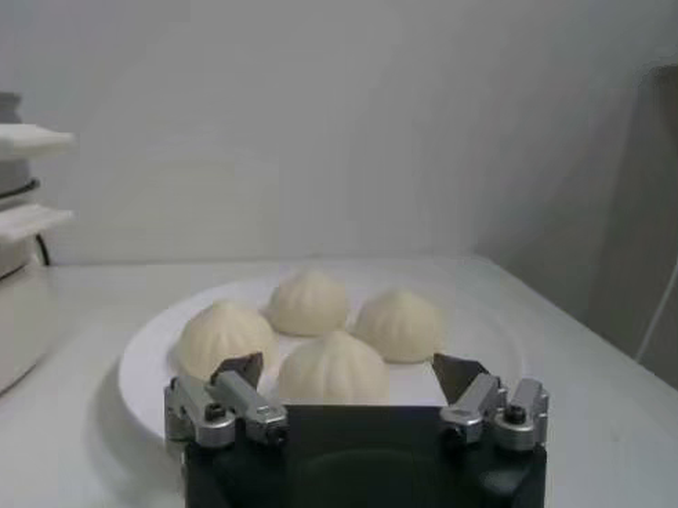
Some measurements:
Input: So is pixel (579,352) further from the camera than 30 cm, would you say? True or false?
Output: true
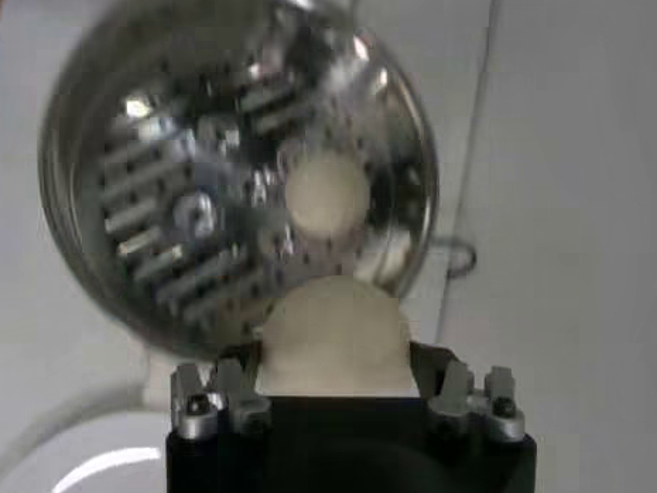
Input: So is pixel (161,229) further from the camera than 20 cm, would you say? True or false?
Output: true
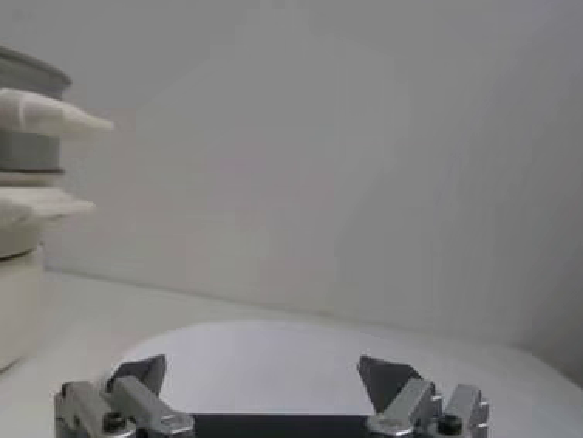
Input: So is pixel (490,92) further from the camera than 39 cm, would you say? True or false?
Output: true
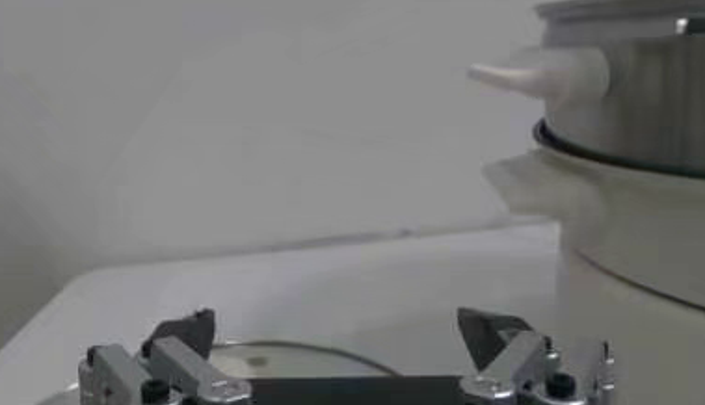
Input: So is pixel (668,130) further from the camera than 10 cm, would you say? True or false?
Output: true
